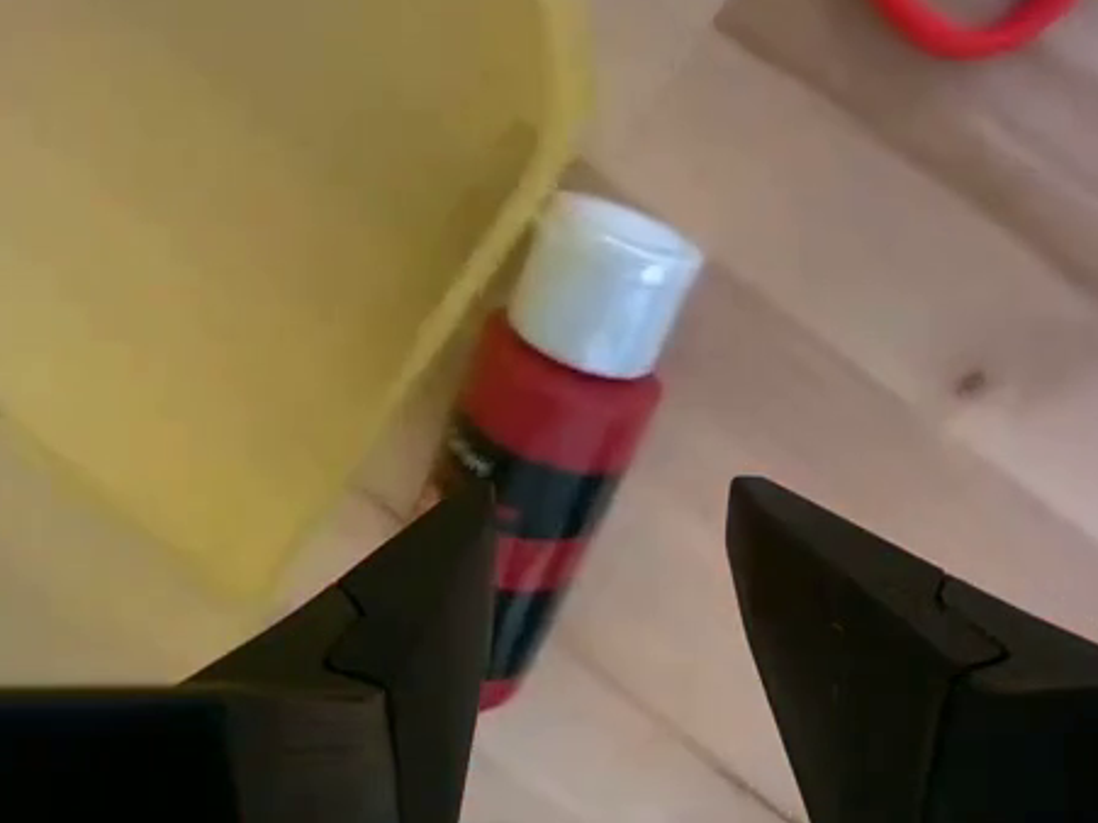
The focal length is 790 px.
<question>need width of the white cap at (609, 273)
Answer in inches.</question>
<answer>Roughly 1.1 in.</answer>
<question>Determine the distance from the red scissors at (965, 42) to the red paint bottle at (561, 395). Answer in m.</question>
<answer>Roughly 0.083 m.</answer>
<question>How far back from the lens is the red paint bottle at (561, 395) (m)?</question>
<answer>Roughly 0.136 m.</answer>
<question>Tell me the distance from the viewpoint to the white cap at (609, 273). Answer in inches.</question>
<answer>Roughly 5.1 in.</answer>
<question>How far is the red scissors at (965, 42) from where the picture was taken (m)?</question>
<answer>Roughly 0.119 m.</answer>
